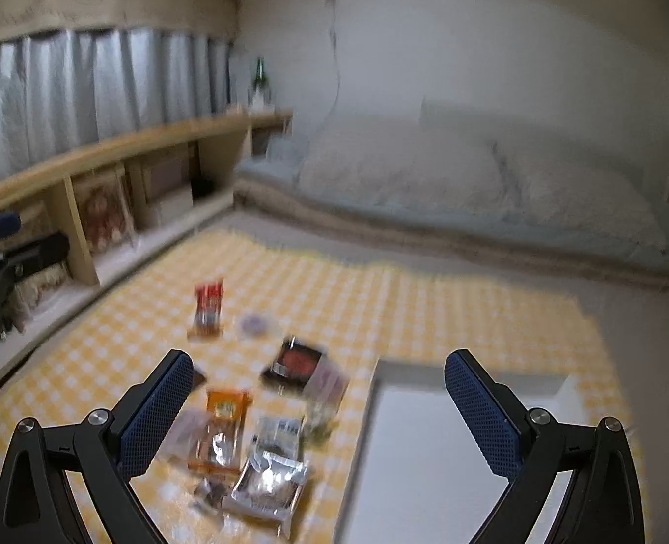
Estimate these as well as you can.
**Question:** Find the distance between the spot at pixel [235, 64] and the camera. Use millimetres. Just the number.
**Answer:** 1058

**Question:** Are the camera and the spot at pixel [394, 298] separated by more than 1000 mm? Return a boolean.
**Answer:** False

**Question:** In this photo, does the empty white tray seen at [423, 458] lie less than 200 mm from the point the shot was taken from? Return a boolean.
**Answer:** False

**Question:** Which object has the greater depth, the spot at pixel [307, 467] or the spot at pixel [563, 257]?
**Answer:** spot at pixel [563, 257]

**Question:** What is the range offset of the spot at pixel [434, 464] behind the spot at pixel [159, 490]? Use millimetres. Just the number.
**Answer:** 68

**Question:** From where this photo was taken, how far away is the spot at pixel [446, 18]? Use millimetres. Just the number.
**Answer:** 809

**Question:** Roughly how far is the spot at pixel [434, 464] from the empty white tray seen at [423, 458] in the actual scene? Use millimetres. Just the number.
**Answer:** 17

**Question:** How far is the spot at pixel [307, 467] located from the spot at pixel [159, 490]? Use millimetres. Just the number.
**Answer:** 167

